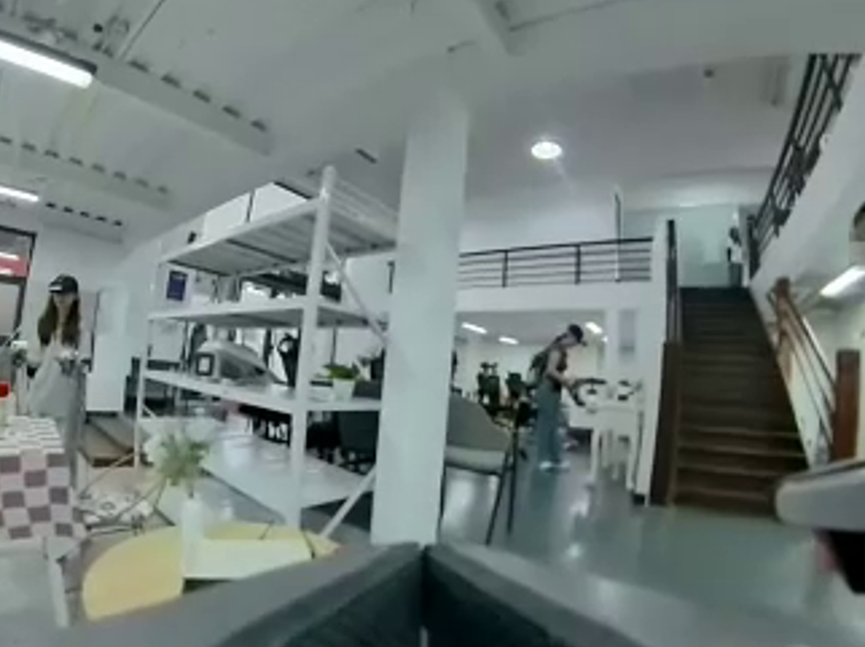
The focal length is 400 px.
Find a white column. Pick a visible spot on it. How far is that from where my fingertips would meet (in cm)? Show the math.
Where the fingertips would meet: pixel (439, 528), depth: about 11.0 cm
White column: pixel (436, 162), depth: about 190.7 cm
Ahead = object depth - fingertip depth = 190.7 - 11.0 = 179.7 cm
Right of the fingertips: about 11.5 cm
Down from the fingertips: about -95.1 cm
Straight-line distance = sqrt(ahead^2 + right^2 + down^2) = sqrt(179.7^2 + 11.5^2 + (-95.1)^2) = 203.6 cm
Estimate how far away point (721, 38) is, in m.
1.199
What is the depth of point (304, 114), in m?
2.565
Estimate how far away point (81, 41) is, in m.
1.632
